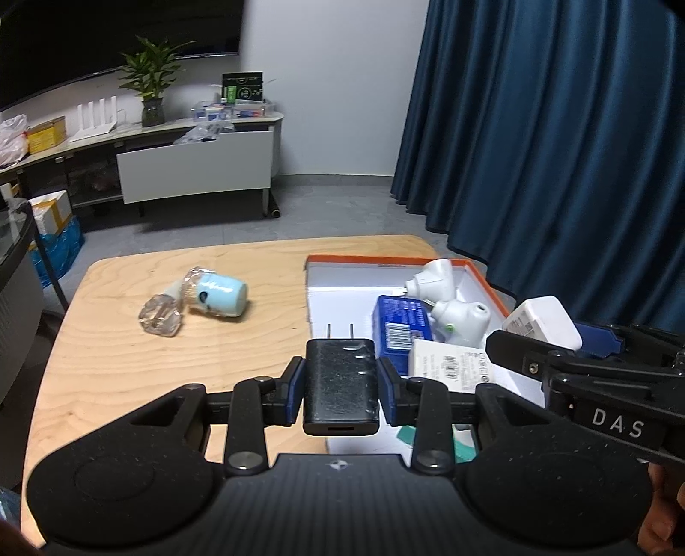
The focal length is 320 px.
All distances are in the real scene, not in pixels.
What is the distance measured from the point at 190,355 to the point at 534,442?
1.068 feet

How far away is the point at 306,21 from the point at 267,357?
158.6cm

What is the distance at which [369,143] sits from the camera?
1.653 metres

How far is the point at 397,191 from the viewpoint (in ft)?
5.509

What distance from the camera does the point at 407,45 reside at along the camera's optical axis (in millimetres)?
1285

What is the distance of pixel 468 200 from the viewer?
48.34 inches

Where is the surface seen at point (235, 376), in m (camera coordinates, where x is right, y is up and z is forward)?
(-0.105, -0.083, 0.300)

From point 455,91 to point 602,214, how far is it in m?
0.892

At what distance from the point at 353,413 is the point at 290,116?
1.646 meters

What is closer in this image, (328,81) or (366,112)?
(328,81)

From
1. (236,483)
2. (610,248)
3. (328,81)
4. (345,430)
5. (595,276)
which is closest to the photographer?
(236,483)

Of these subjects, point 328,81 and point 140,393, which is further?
point 328,81

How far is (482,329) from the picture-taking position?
322 millimetres

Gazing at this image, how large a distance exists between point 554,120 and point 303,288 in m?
0.995

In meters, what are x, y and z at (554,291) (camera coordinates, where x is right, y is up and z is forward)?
(0.726, 0.007, 0.916)

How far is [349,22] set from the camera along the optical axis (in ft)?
3.798

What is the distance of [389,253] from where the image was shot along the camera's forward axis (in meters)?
0.520

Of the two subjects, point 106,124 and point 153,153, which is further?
point 106,124

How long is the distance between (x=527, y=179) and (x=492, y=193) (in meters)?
0.200

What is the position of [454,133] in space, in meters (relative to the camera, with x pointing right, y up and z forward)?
(0.489, 0.689, 1.200)

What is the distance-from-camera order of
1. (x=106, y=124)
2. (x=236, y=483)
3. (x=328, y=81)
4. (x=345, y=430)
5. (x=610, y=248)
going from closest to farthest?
(x=236, y=483)
(x=345, y=430)
(x=610, y=248)
(x=106, y=124)
(x=328, y=81)

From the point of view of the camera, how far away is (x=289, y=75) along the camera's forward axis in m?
1.293

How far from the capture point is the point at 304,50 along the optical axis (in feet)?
4.001
